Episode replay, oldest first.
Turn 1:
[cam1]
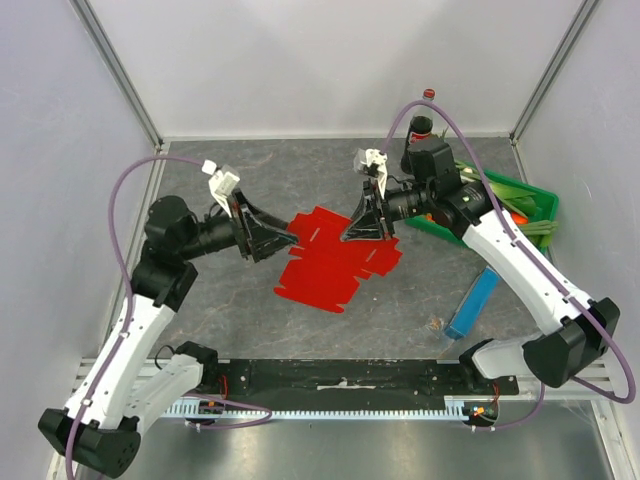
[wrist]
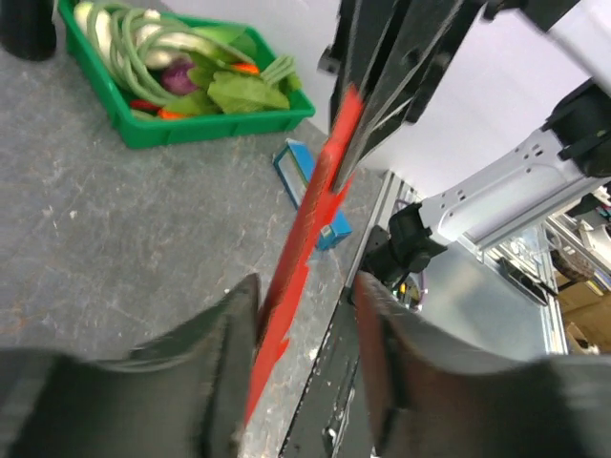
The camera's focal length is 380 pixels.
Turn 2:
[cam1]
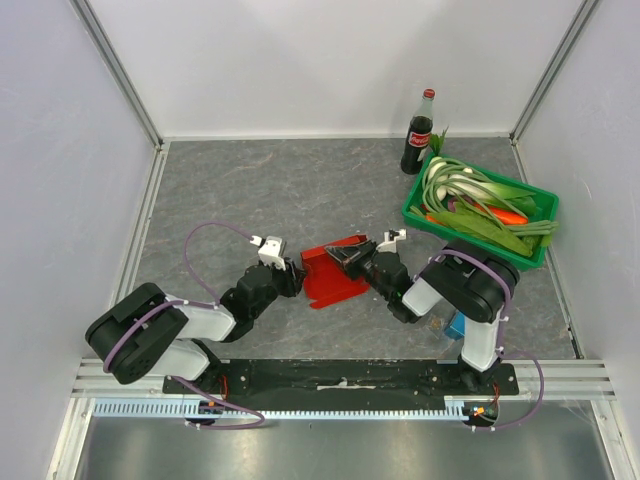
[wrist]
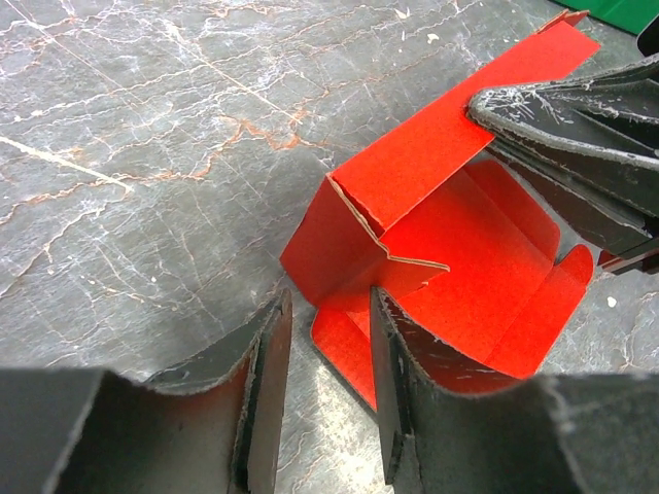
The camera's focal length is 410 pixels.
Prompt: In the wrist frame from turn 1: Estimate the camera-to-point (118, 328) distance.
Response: The estimated depth of point (118, 328) from the camera is 39.6 cm.

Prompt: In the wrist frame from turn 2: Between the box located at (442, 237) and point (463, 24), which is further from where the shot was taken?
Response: Between point (463, 24) and the box located at (442, 237), the one lying at greater depth is point (463, 24).

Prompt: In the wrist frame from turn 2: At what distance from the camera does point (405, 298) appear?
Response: Point (405, 298) appears at a camera distance of 19.7 cm.

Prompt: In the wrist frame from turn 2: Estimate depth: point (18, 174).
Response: Relative to the camera, point (18, 174) sits at a depth of 16.0 cm.

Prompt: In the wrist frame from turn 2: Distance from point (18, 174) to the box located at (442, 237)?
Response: The 3D distance between the box located at (442, 237) and point (18, 174) comes to 19.4 cm.

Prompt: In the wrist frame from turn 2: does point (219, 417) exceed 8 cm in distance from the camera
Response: no

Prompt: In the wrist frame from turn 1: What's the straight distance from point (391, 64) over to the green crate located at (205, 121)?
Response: The vector from point (391, 64) to the green crate located at (205, 121) has a length of 41.0 cm.

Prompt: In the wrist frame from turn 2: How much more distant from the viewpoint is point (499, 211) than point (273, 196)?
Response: Depth-wise, point (499, 211) exceeds point (273, 196) by 4.2 cm.

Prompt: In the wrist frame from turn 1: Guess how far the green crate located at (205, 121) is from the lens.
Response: The green crate located at (205, 121) sits 54.3 cm from the camera.

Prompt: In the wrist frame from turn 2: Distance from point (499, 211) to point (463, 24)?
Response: Measured in 3D, the distance from point (463, 24) to point (499, 211) is 14.1 cm.

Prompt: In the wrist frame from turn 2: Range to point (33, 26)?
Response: The depth of point (33, 26) is 18.0 cm.

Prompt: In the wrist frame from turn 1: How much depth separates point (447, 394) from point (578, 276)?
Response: The depth of point (578, 276) exceeds that of point (447, 394) by 157.3 cm.

